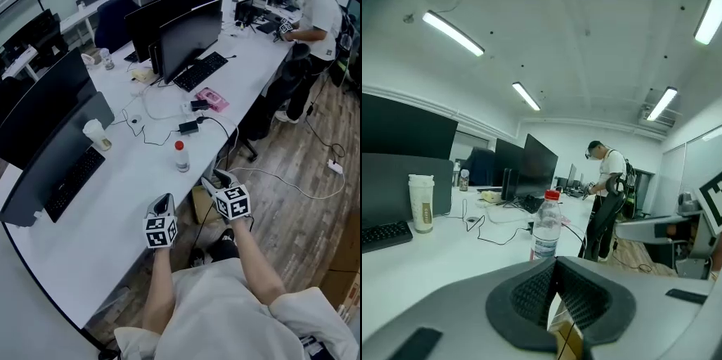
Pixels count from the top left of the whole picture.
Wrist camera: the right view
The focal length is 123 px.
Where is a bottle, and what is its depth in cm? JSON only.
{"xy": [544, 229], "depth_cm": 25.7}
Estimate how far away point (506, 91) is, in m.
2.65
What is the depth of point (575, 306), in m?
0.07
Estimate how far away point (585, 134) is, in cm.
351.0
